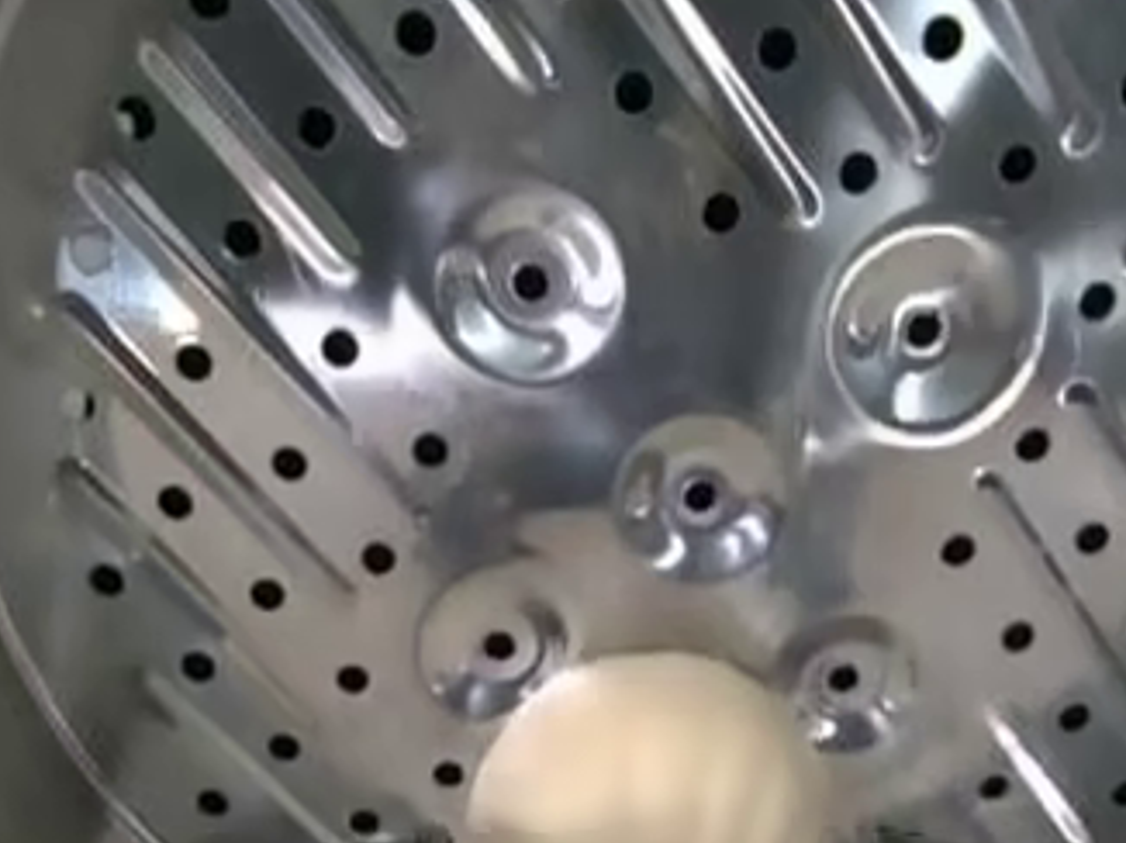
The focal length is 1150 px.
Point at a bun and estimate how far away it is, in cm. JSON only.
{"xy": [644, 813], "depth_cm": 23.6}
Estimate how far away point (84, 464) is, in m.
0.218
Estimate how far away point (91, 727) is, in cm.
24.0
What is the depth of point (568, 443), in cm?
21.8
